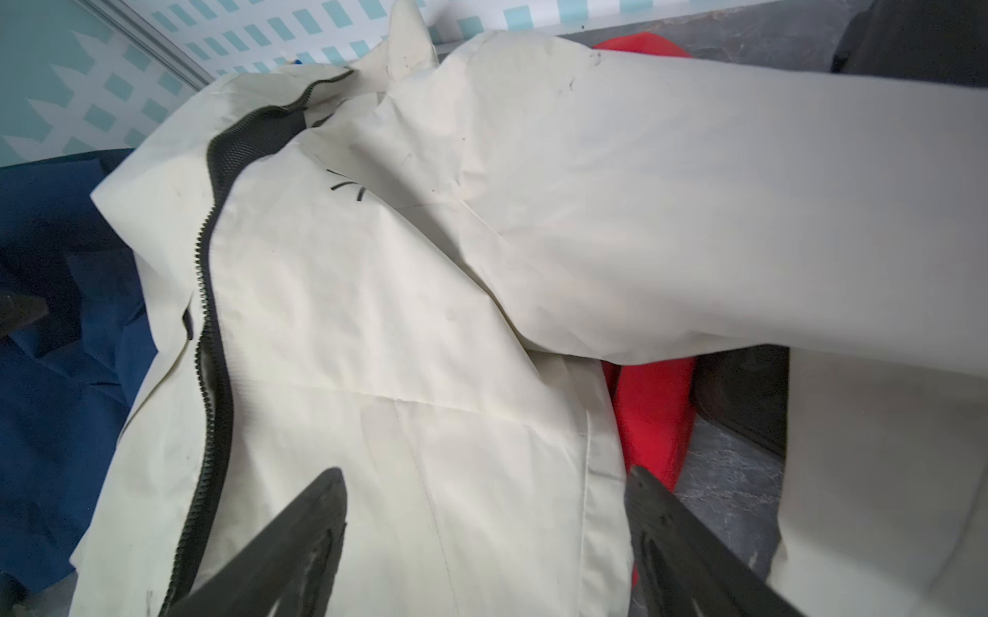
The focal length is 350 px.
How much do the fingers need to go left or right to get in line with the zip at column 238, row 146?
left: 19.3 cm
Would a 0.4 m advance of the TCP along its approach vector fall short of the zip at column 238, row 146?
no
